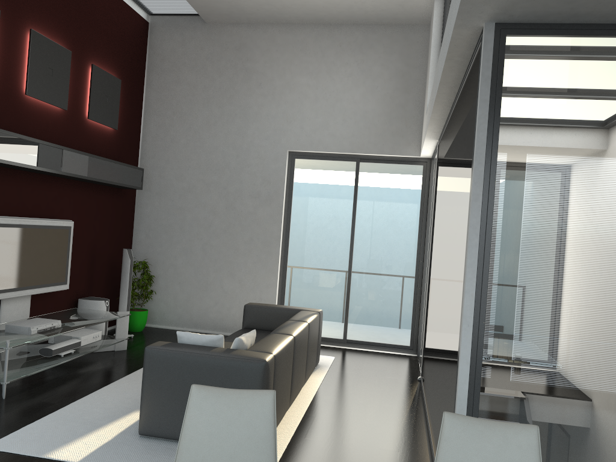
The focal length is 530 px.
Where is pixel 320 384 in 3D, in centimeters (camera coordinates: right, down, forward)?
(13, 158, 549)

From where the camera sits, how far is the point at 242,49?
7.70m

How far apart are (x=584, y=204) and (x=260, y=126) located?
18.3 ft

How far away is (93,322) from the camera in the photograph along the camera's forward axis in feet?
18.7

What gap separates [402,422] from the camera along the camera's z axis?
14.9ft

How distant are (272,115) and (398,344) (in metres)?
3.68

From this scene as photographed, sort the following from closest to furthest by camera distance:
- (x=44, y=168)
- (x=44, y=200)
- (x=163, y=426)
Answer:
(x=163, y=426)
(x=44, y=168)
(x=44, y=200)

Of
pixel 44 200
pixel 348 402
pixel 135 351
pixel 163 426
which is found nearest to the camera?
pixel 163 426

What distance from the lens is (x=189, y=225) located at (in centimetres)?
779

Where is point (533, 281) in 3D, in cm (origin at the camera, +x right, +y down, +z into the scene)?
(114, 26, 269)

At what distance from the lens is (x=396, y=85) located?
24.0 feet

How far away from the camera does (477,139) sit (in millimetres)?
2737

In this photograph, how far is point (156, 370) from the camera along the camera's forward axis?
3.77 m

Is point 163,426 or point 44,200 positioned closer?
point 163,426

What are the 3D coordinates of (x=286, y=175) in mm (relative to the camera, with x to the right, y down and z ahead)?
(-312, -783, 7590)

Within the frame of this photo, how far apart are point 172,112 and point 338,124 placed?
8.14 ft

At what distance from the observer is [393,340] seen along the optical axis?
24.3 ft

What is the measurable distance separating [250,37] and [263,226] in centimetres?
273

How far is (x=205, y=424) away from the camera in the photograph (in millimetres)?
1922

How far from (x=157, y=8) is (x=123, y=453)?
6.35 m

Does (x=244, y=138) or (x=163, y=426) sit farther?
(x=244, y=138)

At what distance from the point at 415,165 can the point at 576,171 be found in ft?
15.6

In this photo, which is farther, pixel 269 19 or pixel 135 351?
pixel 269 19
